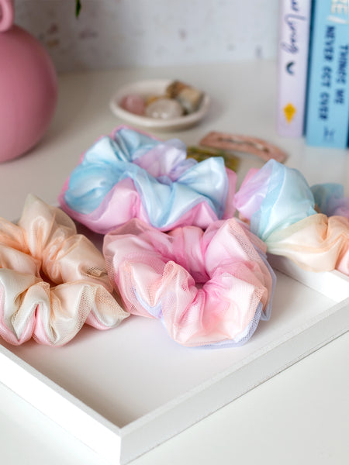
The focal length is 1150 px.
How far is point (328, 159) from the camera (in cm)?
102.1
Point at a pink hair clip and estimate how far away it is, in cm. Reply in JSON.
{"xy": [243, 145], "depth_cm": 104.1}
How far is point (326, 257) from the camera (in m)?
0.818
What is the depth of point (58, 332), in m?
0.773
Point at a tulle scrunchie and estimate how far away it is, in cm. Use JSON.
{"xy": [146, 184], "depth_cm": 86.3}
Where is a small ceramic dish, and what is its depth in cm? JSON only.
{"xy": [155, 122], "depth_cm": 105.3}
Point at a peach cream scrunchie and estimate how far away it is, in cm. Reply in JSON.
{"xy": [193, 279], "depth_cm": 80.1}
